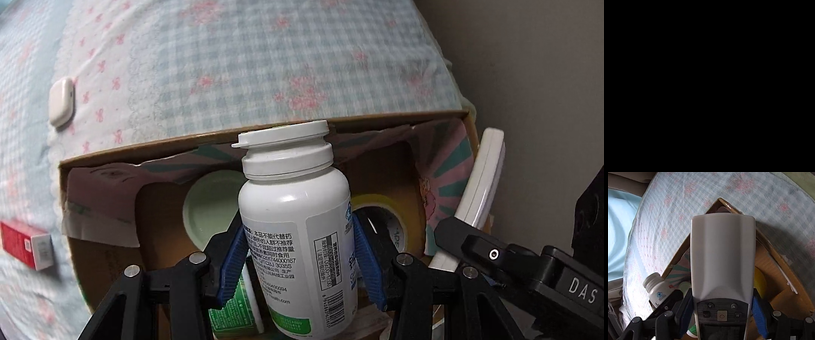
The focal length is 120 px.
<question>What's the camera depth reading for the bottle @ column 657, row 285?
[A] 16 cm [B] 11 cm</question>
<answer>A</answer>
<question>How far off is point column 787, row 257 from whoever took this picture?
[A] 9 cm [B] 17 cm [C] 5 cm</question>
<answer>B</answer>
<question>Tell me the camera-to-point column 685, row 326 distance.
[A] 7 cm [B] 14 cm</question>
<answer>A</answer>
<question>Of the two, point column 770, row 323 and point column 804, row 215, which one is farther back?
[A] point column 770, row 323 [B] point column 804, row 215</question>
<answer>B</answer>
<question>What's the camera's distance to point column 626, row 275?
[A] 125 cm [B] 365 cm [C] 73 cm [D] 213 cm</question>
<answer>C</answer>
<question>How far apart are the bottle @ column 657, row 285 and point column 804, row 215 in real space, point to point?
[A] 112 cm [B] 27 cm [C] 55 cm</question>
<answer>B</answer>
